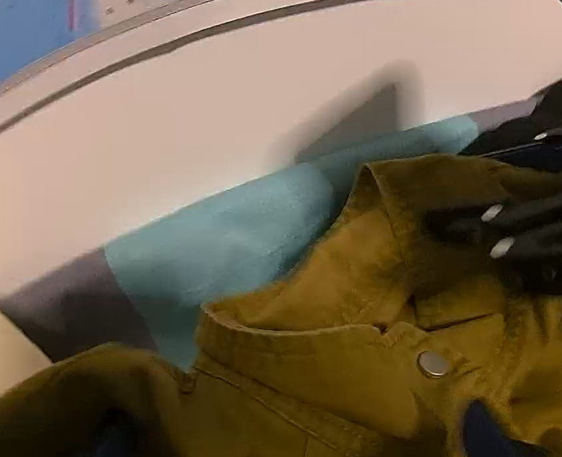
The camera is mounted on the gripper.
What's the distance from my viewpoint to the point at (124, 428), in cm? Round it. The point at (124, 428) sits about 9 cm away.
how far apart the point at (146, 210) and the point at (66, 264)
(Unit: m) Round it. roughly 0.06 m
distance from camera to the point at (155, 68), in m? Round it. 0.18 m, roughly.
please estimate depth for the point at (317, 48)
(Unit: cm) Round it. Close to 20 cm.
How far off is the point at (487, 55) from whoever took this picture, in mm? Maybe 244 mm.
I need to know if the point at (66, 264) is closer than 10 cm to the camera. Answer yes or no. no
